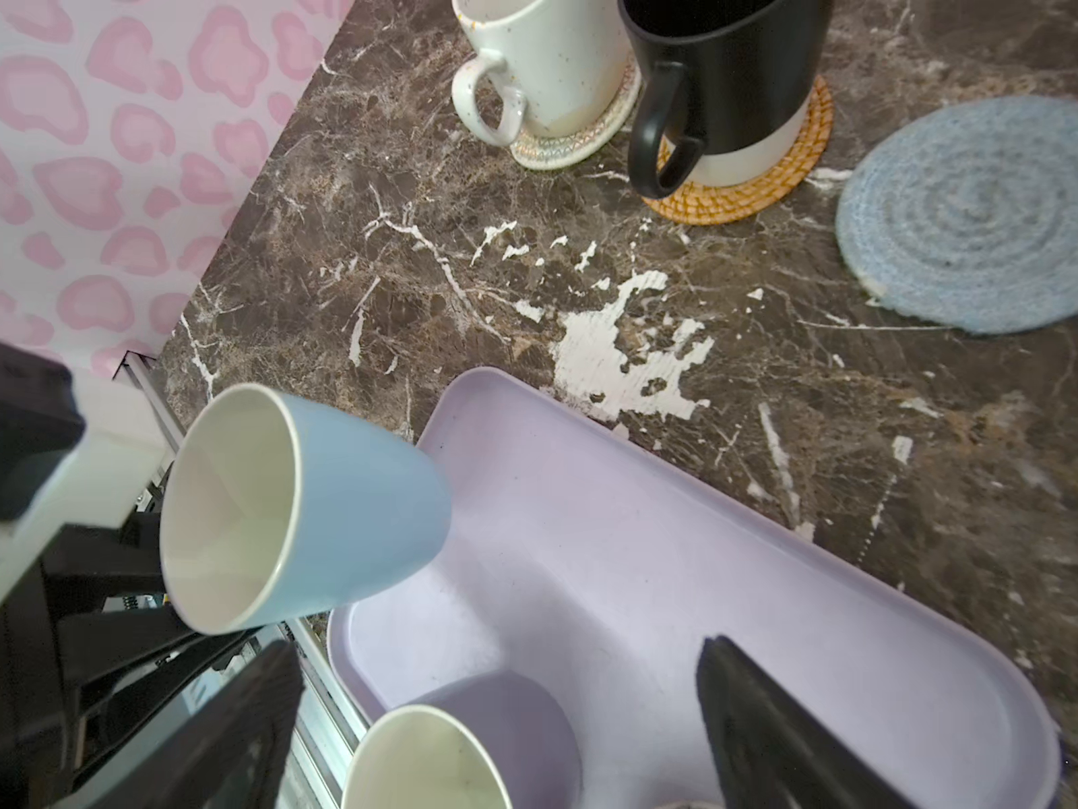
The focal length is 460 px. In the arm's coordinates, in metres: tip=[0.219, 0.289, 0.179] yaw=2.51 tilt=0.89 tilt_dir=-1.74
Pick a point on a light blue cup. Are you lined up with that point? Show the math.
Light blue cup: at (328, 510)
Spot straight below the gripper: (645, 595)
Offset right in the image ≈ -0.075 m
Offset up in the image ≈ 0.034 m
Image right, in the arm's axes = (cos(yaw), sin(yaw)) = (cos(2.51), sin(2.51)) = (-0.807, 0.590)
Image up, in the arm's axes = (-sin(yaw), cos(yaw)) = (-0.590, -0.807)
Move = offset right × image right + offset up × image up = -0.075 × (-0.807, 0.590) + 0.034 × (-0.590, -0.807) = (0.040, -0.072) m
New position = tip + move = (0.219, 0.289) + (0.040, -0.072) = (0.259, 0.217) m
Length of the move = √(0.040² + (-0.072)²) = 0.082 m
Lined up (within 0.02 m)? 0.082 ≥ 0.02, so no
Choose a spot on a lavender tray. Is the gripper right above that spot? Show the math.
Lavender tray: at (622, 561)
Spot straight below the gripper: (645, 595)
Offset right in the image ≈ -0.010 m
Offset up in the image ≈ 0.016 m
Image right, in the arm's axes = (cos(yaw), sin(yaw)) = (cos(2.51), sin(2.51)) = (-0.807, 0.590)
Image up, in the arm's axes = (-sin(yaw), cos(yaw)) = (-0.590, -0.807)
Move = offset right × image right + offset up × image up = -0.010 × (-0.807, 0.590) + 0.016 × (-0.590, -0.807) = (-0.001, -0.019) m
New position = tip + move = (0.219, 0.289) + (-0.001, -0.019) = (0.218, 0.270) m
Length of the move = √((-0.001)² + (-0.019)²) = 0.019 m
Lined up (within 0.02 m)? 0.019 < 0.02, so yes
